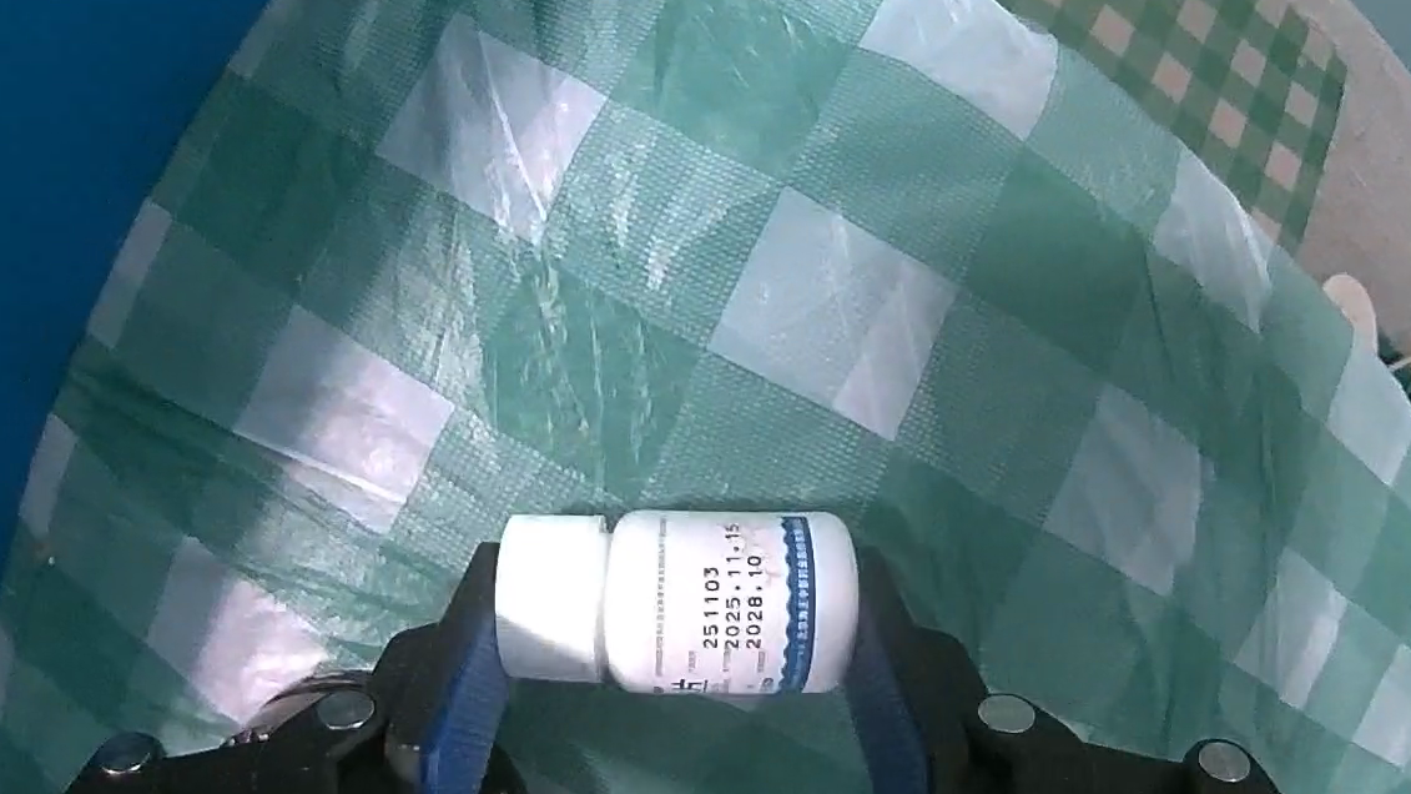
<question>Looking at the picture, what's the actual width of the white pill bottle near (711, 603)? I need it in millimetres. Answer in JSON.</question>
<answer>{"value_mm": 26}</answer>
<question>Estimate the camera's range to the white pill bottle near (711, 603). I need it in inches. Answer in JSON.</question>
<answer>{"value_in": 3.9}</answer>
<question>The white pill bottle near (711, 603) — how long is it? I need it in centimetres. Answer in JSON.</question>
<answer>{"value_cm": 5.0}</answer>
